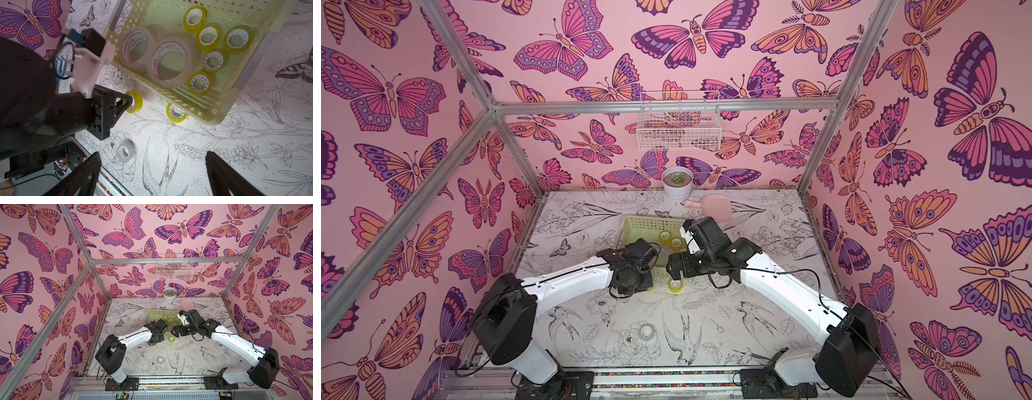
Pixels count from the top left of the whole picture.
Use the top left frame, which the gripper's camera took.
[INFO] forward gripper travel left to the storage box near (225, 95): 9.5 cm.
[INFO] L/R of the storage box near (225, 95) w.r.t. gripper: Right.
